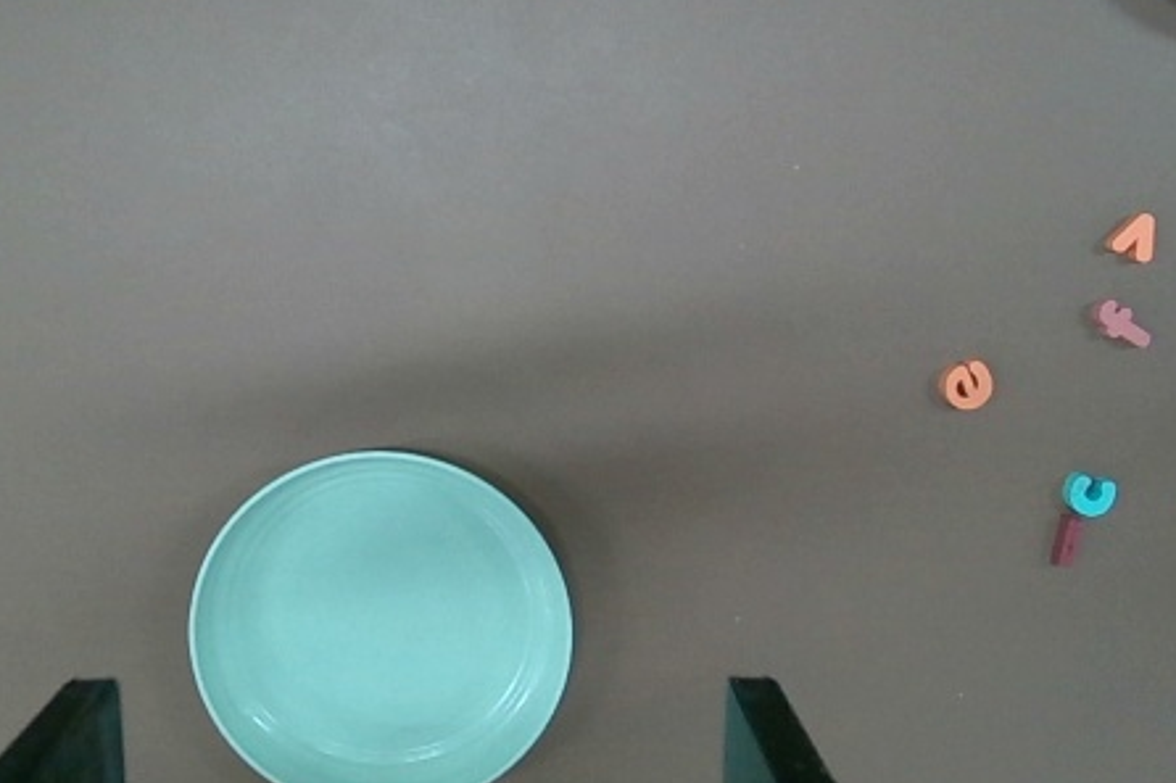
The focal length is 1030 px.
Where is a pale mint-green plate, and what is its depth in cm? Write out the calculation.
Pixel: (381, 607)
Edges: (191, 632), (570, 632)
Apparent span = 570 − 191 = 379 px
True span ≈ 19.7 cm
Depth = focal length × true span / apparent span = 1030 × 19.7 / 379 = 53.5 cm
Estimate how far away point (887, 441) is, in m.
0.547
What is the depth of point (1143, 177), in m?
0.534
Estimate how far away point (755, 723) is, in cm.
13.3
